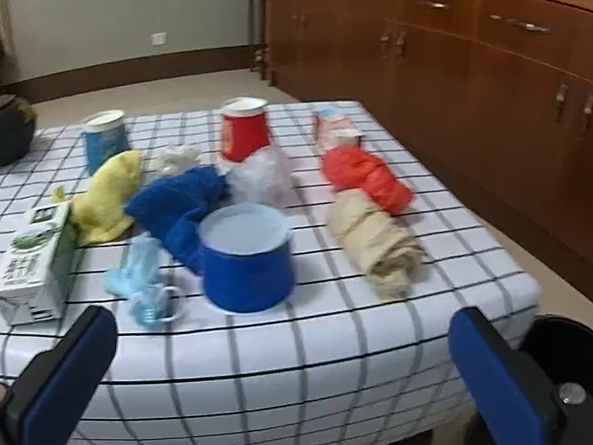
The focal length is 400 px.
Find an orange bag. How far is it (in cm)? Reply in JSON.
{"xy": [365, 175], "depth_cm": 38.6}
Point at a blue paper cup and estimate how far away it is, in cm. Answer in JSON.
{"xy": [246, 258], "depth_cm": 27.2}
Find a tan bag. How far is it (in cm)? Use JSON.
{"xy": [377, 242], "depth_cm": 30.4}
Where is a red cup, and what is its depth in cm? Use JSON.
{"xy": [244, 130], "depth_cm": 45.3}
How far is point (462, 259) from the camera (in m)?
0.33
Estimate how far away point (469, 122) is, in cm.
115.9
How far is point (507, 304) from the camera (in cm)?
28.7
